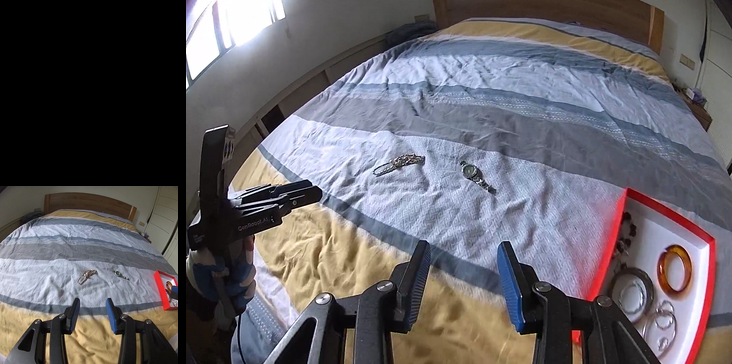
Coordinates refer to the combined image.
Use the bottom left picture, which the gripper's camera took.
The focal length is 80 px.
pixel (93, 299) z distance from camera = 22.1cm.
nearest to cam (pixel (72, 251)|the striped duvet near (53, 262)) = The striped duvet near (53, 262).
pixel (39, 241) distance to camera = 40.1cm.
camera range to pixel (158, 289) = 28.5cm.
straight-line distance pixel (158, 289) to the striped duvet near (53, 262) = 46.0cm.
